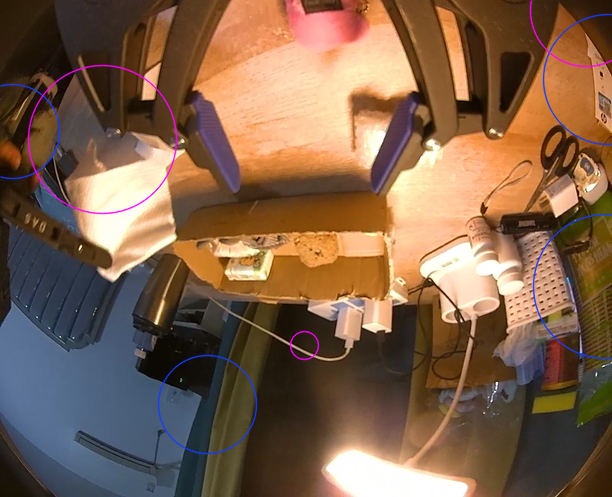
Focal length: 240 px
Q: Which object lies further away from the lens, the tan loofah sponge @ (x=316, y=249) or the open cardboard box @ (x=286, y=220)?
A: the tan loofah sponge
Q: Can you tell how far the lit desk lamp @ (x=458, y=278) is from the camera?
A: approximately 27.0 cm
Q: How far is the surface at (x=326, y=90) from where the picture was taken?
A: approximately 15.6 cm
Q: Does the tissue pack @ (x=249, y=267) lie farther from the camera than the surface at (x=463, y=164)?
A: yes
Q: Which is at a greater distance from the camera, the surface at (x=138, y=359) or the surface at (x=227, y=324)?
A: the surface at (x=138, y=359)
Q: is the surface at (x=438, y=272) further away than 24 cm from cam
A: yes
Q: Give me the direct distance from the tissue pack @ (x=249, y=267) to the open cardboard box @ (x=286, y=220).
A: approximately 12.9 cm
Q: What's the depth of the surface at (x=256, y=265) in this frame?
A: approximately 31.9 cm
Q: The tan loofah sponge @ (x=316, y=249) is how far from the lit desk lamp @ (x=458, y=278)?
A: approximately 20.0 cm
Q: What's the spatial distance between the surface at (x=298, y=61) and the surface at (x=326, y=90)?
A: approximately 3.3 cm
